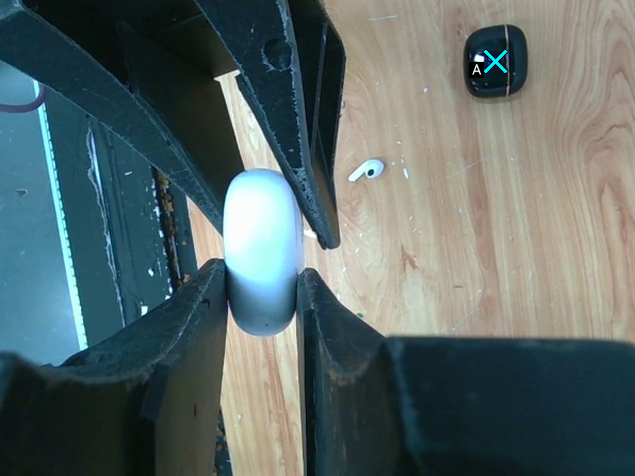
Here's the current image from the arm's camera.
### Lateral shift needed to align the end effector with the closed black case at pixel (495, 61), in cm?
Right by 16.6cm.

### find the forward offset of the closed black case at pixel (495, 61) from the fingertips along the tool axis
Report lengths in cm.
22.8cm.

